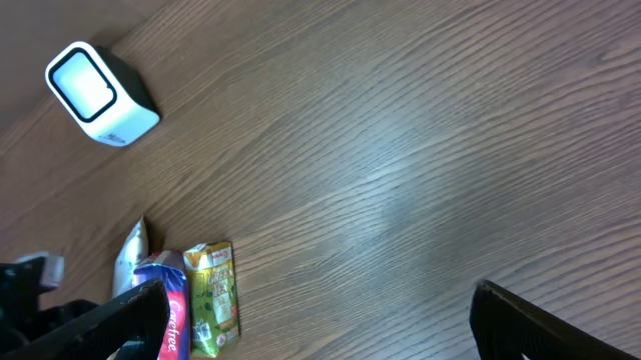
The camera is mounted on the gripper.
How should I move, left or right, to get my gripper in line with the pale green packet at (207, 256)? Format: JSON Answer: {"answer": "left"}
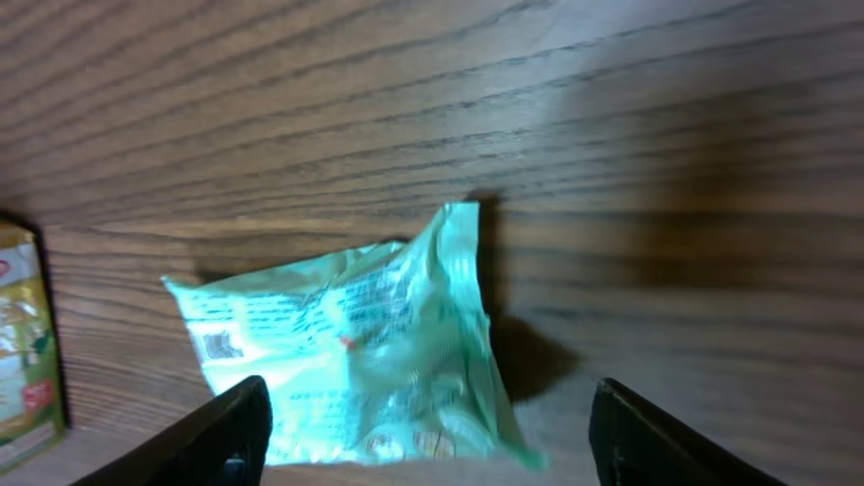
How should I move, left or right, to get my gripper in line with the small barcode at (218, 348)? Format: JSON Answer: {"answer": "left"}
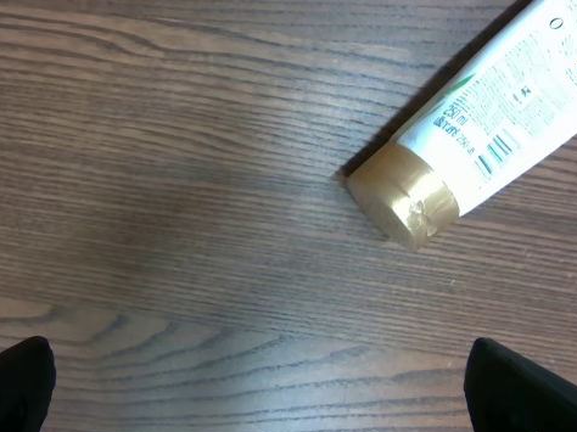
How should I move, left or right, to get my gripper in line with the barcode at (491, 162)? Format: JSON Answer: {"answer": "right"}
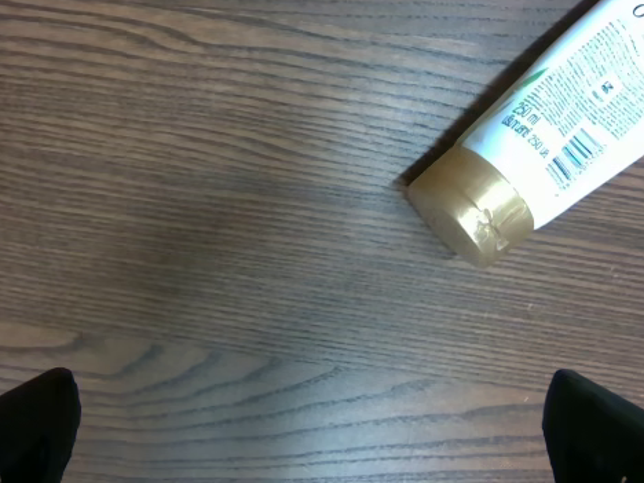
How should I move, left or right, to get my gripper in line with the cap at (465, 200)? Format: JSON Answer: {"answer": "right"}
